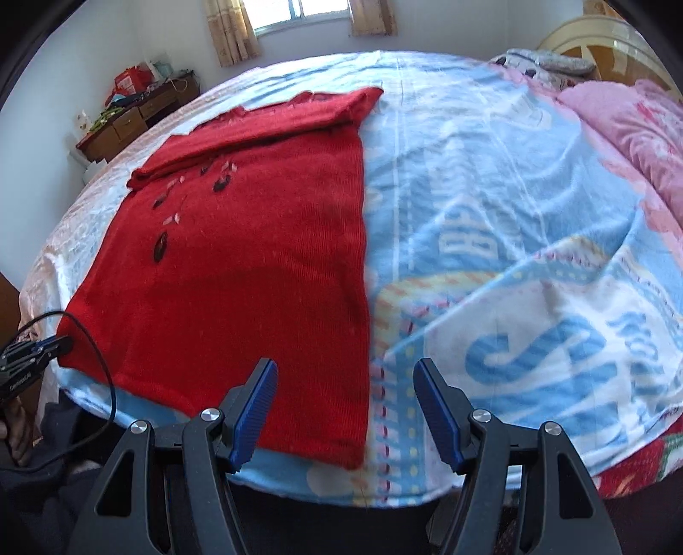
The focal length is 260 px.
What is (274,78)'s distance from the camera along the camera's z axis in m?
0.64

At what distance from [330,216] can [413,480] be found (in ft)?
0.59

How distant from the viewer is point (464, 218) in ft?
0.56

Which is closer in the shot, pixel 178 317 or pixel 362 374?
pixel 362 374

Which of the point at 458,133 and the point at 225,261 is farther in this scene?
the point at 458,133

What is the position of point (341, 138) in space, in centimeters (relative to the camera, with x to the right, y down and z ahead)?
(-0.3, -15.9, 23.5)

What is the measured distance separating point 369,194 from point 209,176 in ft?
0.61

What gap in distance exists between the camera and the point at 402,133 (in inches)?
9.69

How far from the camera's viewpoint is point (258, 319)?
16.2 centimetres

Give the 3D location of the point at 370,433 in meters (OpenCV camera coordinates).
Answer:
(0.015, 0.077, 0.130)

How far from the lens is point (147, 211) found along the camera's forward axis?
24.0 cm

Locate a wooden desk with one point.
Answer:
[141, 120]

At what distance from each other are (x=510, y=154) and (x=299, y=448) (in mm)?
317

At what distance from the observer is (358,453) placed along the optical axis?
4.69 inches

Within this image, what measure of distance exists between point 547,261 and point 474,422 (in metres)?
0.14

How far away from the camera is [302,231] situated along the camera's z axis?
0.18 metres

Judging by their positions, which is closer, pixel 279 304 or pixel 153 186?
pixel 279 304

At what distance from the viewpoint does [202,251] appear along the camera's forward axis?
0.19 metres
